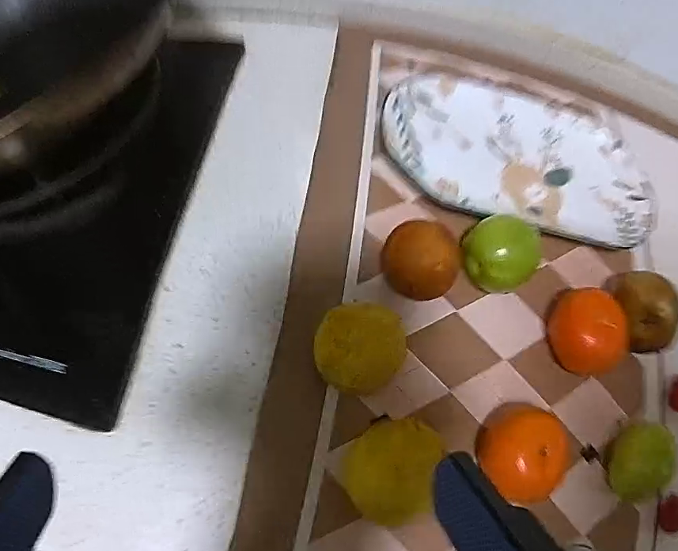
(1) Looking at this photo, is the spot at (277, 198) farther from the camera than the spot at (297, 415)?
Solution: yes
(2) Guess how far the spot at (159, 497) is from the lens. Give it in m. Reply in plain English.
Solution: The photo places the spot at (159, 497) at a depth of 0.242 m.
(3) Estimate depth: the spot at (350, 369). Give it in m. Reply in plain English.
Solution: The camera's distance to the spot at (350, 369) comes out to 0.248 m.
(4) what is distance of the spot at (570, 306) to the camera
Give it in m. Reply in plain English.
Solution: Relative to the camera, the spot at (570, 306) sits at a depth of 0.293 m.
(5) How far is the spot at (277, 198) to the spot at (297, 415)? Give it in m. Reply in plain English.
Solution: The actual distance between the spot at (277, 198) and the spot at (297, 415) is close to 0.156 m.
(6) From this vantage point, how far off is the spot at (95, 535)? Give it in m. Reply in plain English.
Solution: The camera sees the spot at (95, 535) at a depth of 0.225 m.
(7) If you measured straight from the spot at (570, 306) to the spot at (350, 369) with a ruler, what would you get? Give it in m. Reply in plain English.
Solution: The spot at (570, 306) and the spot at (350, 369) are 0.157 m apart.
